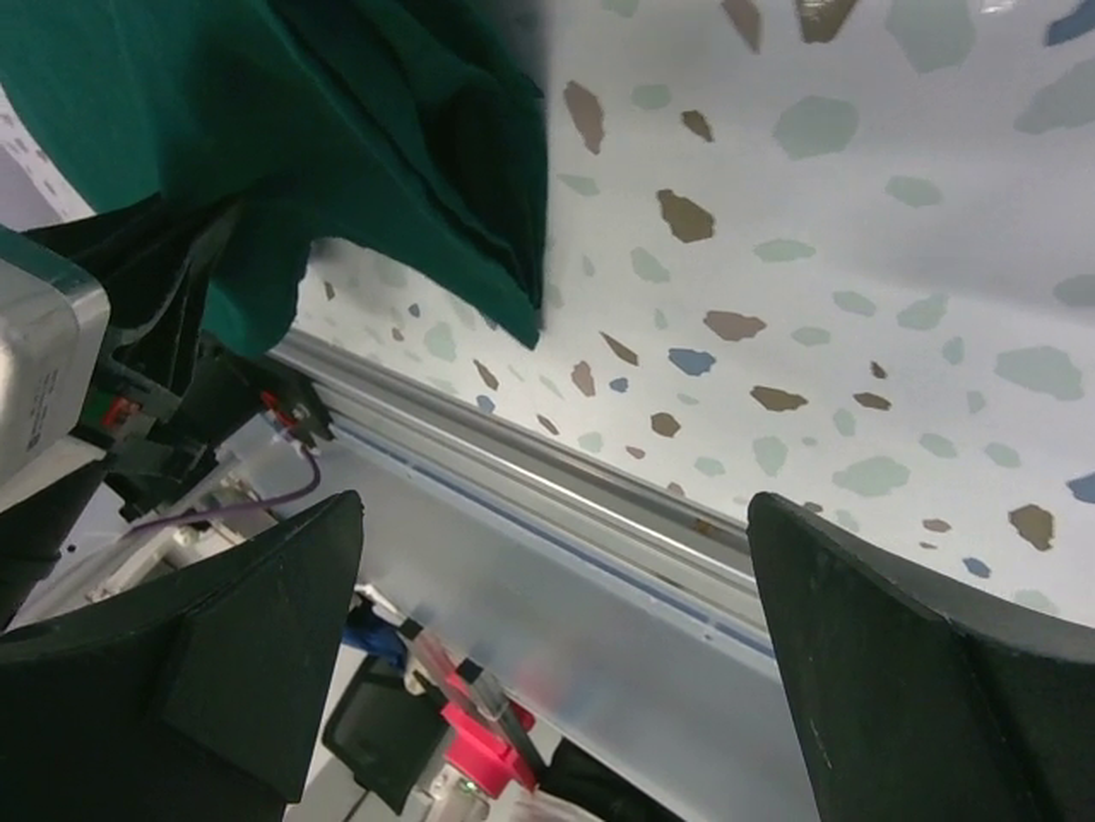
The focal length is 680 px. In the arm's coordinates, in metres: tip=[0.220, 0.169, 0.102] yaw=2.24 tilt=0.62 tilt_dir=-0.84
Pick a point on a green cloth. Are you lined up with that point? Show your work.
Green cloth: at (378, 124)
Where the gripper would land if it went straight down: (746, 274)
Gap right in the image ≈ -0.096 m
Gap up in the image ≈ 0.035 m
Image right, in the arm's axes = (cos(yaw), sin(yaw)) = (cos(2.24), sin(2.24)) = (-0.620, 0.784)
Image up, in the arm's axes = (-sin(yaw), cos(yaw)) = (-0.784, -0.620)
Move = gap right × image right + gap up × image up = -0.096 × (-0.620, 0.784) + 0.035 × (-0.784, -0.620) = (0.032, -0.097) m
Target = tip + move = (0.220, 0.169) + (0.032, -0.097) = (0.252, 0.072) m
Distance to move = √(0.032² + (-0.097)²) = 0.102 m
Lined up (within 0.02 m)? 0.102 ≥ 0.02, so no
